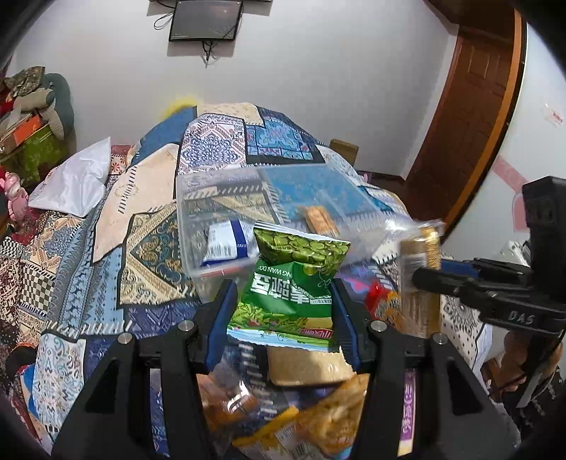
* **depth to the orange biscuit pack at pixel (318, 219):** 12.5 inches
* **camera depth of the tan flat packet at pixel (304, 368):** 6.0 inches
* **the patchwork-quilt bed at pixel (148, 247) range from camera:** 10.6 inches
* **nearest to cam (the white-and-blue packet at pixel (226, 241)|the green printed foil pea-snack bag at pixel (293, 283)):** the green printed foil pea-snack bag
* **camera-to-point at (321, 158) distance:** 24.0 inches
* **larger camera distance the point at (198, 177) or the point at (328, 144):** the point at (328, 144)
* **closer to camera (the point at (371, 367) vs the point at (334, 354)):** the point at (371, 367)
